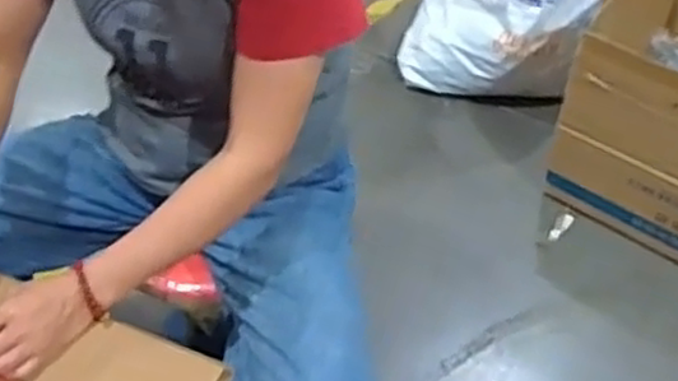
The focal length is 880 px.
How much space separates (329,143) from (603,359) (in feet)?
1.807

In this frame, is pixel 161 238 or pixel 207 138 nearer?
pixel 161 238

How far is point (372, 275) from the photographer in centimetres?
149.6

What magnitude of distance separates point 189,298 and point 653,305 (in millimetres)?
808

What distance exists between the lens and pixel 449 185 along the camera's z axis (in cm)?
158.5

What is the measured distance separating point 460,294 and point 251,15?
0.810m

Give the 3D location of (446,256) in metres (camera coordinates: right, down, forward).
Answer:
(0.185, 0.115, 1.515)

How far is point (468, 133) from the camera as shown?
5.454ft

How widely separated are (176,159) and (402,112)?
30.84 inches

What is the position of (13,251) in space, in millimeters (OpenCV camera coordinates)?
(-384, 72, 1025)

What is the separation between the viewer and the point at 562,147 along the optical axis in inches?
57.43

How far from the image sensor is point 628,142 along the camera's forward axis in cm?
136.5

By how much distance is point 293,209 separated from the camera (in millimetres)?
990

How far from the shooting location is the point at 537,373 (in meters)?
1.284

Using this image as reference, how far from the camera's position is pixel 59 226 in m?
1.032

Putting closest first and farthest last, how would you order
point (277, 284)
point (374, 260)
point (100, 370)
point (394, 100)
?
point (100, 370) → point (277, 284) → point (374, 260) → point (394, 100)

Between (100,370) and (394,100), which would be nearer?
(100,370)

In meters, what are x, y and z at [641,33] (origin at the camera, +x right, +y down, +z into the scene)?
(0.544, -0.281, 1.611)

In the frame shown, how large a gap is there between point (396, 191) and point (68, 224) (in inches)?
27.56

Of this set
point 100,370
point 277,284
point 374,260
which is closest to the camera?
point 100,370

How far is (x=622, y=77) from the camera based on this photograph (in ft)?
4.366

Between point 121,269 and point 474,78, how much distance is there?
102.0cm
